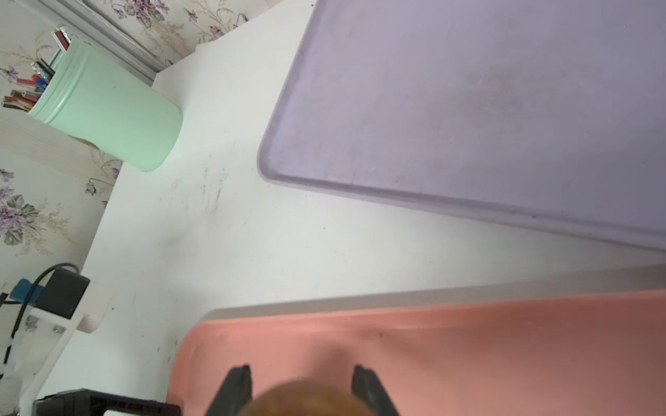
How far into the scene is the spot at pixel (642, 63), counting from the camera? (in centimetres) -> 19.7 centimetres
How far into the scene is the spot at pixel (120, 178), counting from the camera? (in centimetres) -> 54.3 centimetres
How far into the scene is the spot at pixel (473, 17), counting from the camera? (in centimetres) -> 26.5 centimetres
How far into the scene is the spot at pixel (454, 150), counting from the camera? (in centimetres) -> 23.7 centimetres
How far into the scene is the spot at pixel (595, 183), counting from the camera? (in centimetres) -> 19.1 centimetres
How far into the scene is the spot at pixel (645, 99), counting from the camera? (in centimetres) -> 19.2 centimetres
